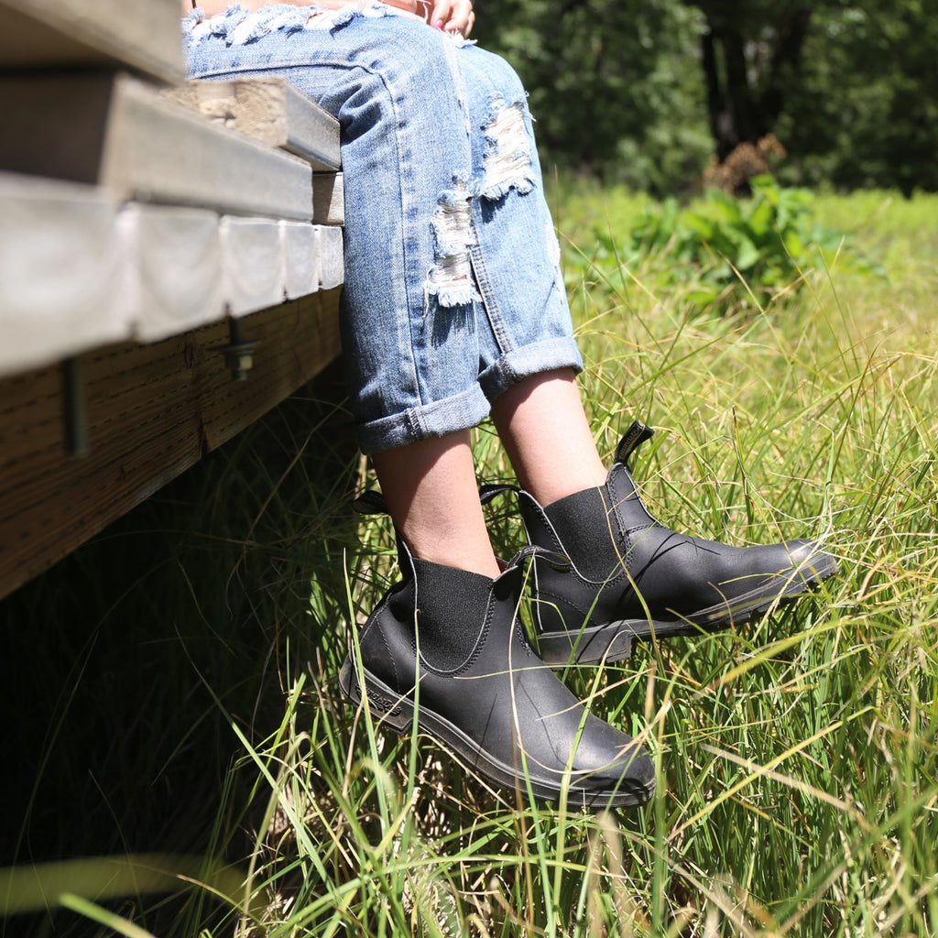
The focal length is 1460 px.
### How long would the boot sole seen at [471, 751] be if I held it up to a ruler?
Options: 56 centimetres | 28 centimetres | 14 centimetres
28 centimetres

